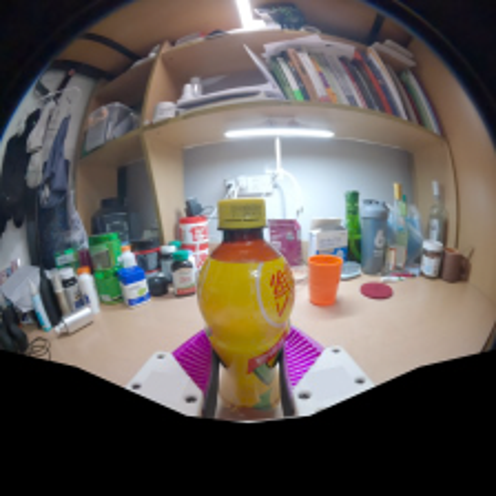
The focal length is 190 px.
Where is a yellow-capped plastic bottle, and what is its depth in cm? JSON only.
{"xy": [244, 286], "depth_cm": 8.4}
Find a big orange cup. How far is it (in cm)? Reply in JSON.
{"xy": [324, 271], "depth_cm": 35.3}
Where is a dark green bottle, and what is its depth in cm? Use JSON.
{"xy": [353, 224], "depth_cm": 54.9}
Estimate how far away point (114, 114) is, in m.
0.41
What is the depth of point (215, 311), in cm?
8.7
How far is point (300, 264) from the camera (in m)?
0.63
